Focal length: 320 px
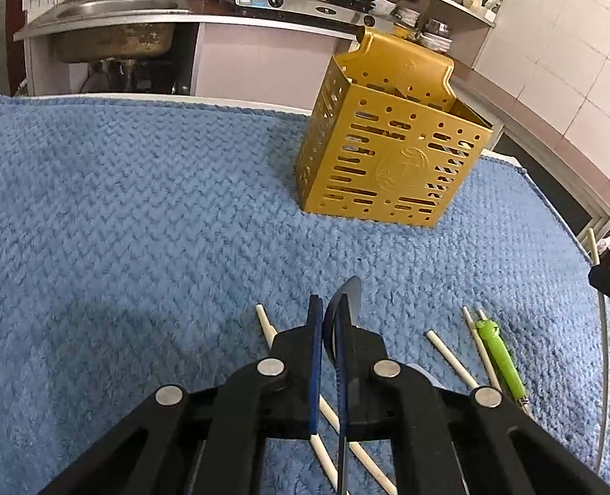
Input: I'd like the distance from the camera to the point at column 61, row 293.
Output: It's roughly 181 mm from the lens.
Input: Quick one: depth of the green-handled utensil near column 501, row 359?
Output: The camera is 232 mm from the green-handled utensil near column 501, row 359.
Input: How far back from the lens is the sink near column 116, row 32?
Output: 714 mm from the camera.
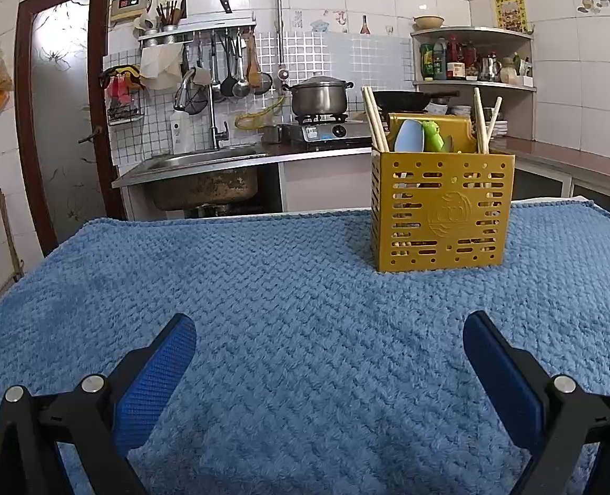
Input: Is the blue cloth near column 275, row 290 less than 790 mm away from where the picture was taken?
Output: Yes
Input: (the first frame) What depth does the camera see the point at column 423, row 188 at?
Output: That's 293 mm.
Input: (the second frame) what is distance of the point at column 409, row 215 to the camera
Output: About 317 mm.
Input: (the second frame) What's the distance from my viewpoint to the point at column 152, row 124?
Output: Somewhere near 1442 mm.
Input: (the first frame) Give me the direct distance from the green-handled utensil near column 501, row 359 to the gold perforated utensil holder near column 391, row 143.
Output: Approximately 209 mm.
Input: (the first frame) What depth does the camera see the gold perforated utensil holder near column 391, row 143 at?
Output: Maybe 251 mm.
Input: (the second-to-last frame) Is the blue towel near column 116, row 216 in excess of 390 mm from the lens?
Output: No
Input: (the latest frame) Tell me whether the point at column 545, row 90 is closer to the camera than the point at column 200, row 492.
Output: No
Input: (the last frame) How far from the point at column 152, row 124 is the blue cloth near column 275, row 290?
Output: It's about 1496 mm.
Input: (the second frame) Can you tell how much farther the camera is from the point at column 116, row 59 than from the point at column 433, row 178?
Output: That's about 954 mm.
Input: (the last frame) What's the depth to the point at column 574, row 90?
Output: The point at column 574, row 90 sits about 1082 mm away.
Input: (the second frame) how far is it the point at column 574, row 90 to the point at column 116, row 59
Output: I'd say 2369 mm.
